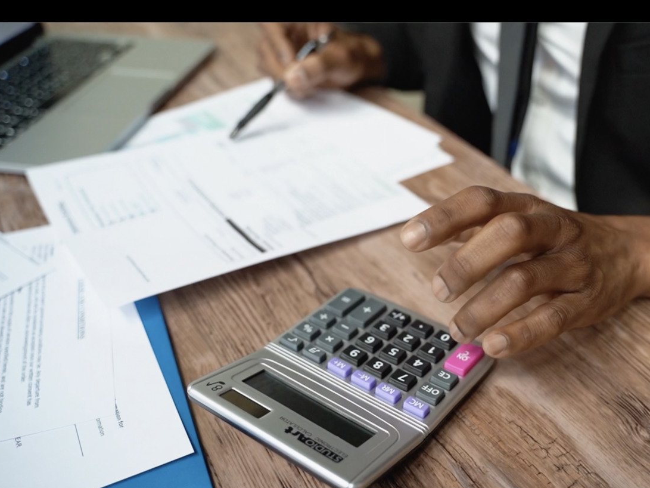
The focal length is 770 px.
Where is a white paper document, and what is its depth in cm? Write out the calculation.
Position in the image: (210, 207)
Edge pixels: (50, 222), (416, 195)
Size in the image = √((416 − 50)² + (222 − 195)²) = 367 px
Actual size ≈ 28.0 cm
Depth = focal length × actual size / size in the image = 770 × 28.0 / 367 = 58.7 cm
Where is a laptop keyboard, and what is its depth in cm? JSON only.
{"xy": [23, 93], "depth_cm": 74.6}
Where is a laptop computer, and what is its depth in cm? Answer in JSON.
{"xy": [55, 90], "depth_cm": 75.7}
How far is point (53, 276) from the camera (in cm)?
52.2
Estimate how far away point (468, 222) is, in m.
0.450
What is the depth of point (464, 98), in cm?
87.1
